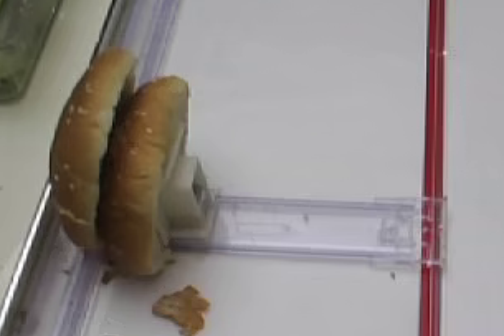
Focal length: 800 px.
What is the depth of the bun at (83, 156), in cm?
33.0
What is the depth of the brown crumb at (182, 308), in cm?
39.1
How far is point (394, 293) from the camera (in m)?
0.380
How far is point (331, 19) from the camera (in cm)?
48.9
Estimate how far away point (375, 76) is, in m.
0.461
